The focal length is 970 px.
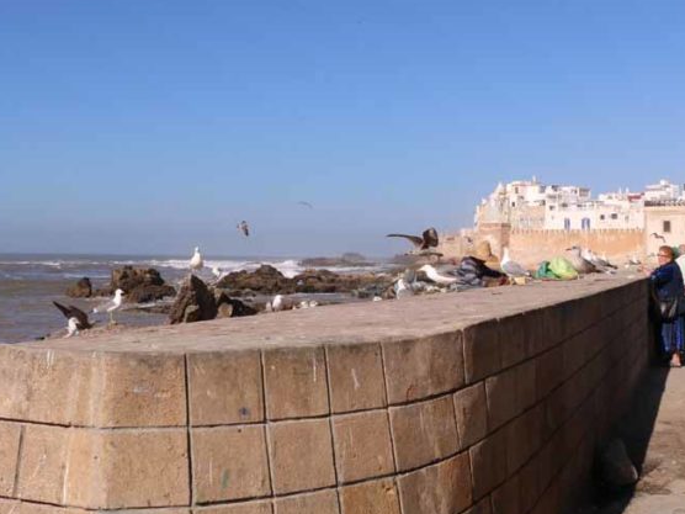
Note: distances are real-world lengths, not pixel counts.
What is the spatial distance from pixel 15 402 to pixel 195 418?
605 millimetres

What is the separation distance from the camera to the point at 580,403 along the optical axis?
6.95 meters

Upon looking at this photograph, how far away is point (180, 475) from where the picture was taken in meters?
3.16

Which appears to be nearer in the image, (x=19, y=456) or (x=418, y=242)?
(x=19, y=456)

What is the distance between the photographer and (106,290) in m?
41.8

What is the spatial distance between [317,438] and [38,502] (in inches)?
38.1

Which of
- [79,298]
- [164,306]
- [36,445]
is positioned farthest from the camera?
[79,298]

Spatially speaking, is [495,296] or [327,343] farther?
[495,296]

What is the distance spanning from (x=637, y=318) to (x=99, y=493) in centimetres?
979

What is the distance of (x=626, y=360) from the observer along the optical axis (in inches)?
403

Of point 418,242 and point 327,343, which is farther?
point 418,242

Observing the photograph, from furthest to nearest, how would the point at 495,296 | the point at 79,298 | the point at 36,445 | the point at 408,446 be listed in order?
1. the point at 79,298
2. the point at 495,296
3. the point at 408,446
4. the point at 36,445

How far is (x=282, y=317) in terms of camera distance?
6390 mm

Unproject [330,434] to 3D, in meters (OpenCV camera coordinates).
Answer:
(-0.04, 0.63, 3.47)

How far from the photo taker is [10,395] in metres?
3.18

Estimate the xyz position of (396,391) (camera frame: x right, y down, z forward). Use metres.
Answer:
(0.20, 0.50, 3.70)

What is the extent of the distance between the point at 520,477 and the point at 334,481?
172 centimetres

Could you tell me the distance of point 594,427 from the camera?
7.74 metres

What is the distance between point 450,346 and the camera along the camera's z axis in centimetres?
401

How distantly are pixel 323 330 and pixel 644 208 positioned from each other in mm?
72734

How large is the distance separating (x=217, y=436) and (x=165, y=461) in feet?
0.64

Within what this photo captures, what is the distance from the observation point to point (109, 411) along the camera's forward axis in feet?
10.1

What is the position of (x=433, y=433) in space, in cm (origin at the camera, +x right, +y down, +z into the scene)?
(35, 69, 386)
